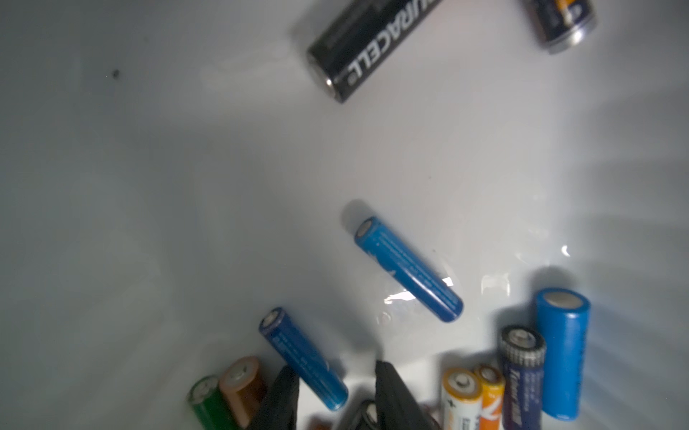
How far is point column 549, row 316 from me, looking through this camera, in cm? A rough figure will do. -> The depth is 8 centimetres.
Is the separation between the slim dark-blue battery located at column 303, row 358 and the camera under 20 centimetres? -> Yes.
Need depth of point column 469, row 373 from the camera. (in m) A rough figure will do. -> It's 0.10 metres away.
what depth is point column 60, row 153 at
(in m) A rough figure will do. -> Somewhere near 0.07 metres.
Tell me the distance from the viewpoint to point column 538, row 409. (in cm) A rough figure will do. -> That's 9 centimetres.
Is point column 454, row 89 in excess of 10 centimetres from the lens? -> No.
